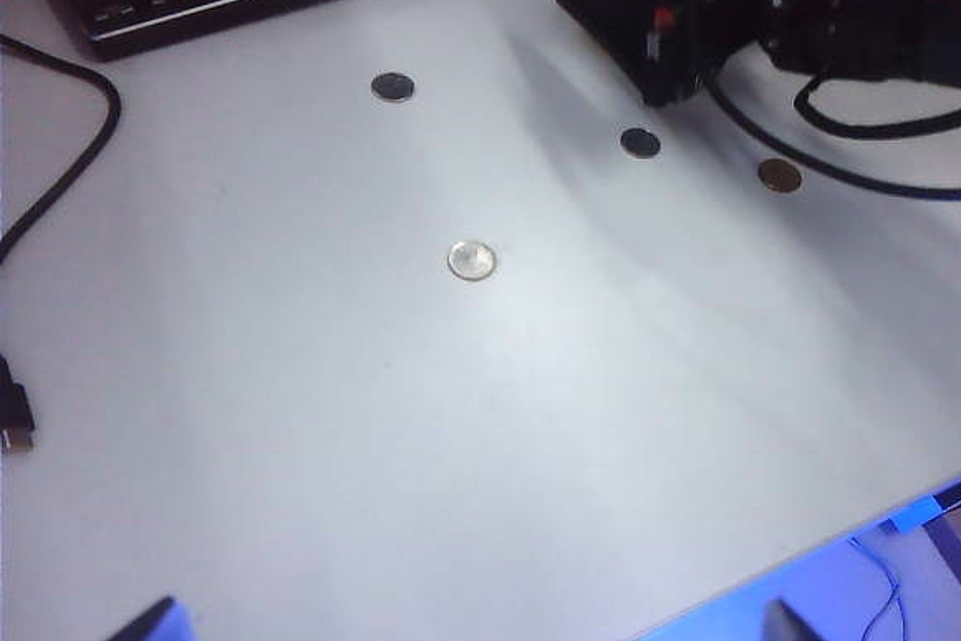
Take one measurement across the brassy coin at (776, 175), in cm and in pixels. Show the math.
Real size ≈ 2.1 cm
Edges: (758, 175), (801, 175)
Apparent size = 801 - 758 = 43 px
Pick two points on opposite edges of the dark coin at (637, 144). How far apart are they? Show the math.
Real size ≈ 1.9 cm
Edges: (618, 144), (660, 144)
Apparent size = 660 - 618 = 42 px
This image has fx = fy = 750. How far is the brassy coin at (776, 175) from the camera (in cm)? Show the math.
Distance from the camera = focal length × real size / apparent size = 750 × 2.1 / 43 = 36.6 cm
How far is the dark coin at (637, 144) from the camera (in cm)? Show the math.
Distance from the camera = focal length × real size / apparent size = 750 × 1.9 / 42 = 33.9 cm
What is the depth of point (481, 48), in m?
0.362
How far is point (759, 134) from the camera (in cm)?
34.7
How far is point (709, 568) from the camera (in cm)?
24.3
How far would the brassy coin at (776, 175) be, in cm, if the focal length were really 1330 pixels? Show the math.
Distance from the camera = focal length × real size / apparent size = 1330 × 2.1 / 43 = 65.0 cm
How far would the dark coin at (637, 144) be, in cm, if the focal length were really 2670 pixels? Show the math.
Distance from the camera = focal length × real size / apparent size = 2670 × 1.9 / 42 = 120.8 cm
